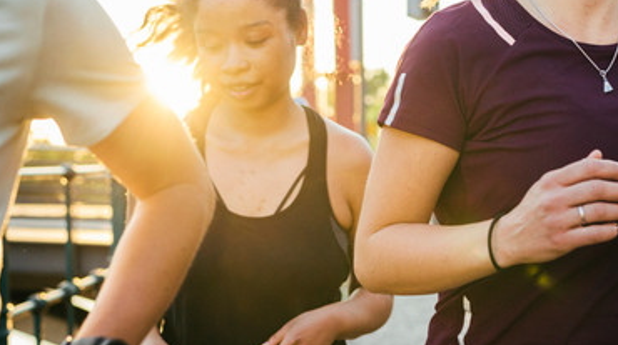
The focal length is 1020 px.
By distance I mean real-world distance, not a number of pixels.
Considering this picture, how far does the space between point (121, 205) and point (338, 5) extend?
30.7ft

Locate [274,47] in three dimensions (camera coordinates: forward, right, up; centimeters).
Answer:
(268, -9, 33)

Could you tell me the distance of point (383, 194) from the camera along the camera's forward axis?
77.2 inches

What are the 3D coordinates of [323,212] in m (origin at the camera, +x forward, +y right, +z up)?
(2.58, 0.04, -0.10)

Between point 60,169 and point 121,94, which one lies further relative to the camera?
point 60,169

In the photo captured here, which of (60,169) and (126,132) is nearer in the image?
(126,132)

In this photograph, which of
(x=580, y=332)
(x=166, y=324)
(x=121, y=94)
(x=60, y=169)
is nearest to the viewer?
(x=121, y=94)

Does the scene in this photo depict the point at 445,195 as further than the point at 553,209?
Yes

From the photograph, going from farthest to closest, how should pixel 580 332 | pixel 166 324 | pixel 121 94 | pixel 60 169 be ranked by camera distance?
pixel 60 169
pixel 166 324
pixel 580 332
pixel 121 94

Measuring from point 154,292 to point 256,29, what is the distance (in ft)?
4.10

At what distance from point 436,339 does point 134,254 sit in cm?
75

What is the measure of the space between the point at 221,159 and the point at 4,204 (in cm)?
124

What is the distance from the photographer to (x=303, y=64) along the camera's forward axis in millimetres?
3277

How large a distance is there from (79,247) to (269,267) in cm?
1306

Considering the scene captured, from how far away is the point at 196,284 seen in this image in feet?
8.35

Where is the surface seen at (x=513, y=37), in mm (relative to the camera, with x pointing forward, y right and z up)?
(1927, 390, 257)

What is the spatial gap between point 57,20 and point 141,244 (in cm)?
35

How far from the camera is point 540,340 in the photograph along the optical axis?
1.87 m

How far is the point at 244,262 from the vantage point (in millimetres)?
2516

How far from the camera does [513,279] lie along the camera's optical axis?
192 centimetres

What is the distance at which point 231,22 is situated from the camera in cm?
265

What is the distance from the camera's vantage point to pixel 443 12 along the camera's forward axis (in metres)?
2.00

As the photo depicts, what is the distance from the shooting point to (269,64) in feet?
8.69
